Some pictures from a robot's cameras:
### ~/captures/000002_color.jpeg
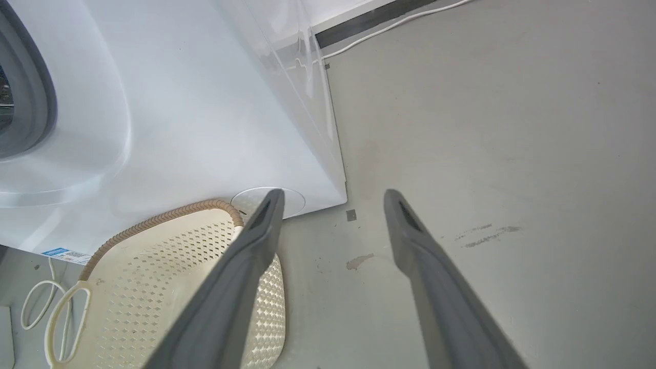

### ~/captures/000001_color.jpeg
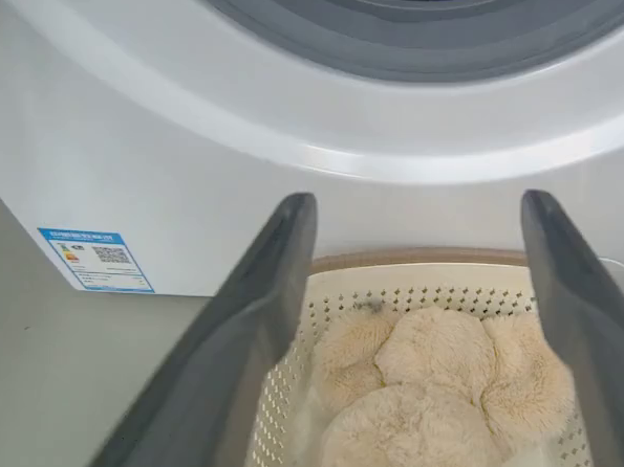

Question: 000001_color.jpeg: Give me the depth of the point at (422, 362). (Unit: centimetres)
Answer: Approx. 42.0 cm

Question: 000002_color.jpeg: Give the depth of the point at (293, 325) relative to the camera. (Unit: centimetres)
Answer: Approx. 38.2 cm

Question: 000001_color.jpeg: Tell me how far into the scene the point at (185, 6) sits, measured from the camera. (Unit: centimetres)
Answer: Approx. 30.7 cm

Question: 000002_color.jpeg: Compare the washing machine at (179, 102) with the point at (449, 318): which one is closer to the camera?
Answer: The point at (449, 318)

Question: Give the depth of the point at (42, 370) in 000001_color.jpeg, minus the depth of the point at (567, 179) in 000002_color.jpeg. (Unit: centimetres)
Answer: 22.1 cm

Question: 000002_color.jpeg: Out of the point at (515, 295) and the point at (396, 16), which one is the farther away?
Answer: The point at (396, 16)

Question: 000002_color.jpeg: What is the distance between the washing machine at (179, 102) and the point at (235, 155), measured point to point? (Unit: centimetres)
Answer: Approx. 8.2 cm

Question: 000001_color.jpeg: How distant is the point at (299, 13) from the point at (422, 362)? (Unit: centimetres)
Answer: Approx. 28.2 cm

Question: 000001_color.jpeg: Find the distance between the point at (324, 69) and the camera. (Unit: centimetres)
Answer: Approx. 32.8 cm

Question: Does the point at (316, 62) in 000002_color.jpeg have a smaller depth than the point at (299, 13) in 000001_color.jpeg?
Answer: Nope

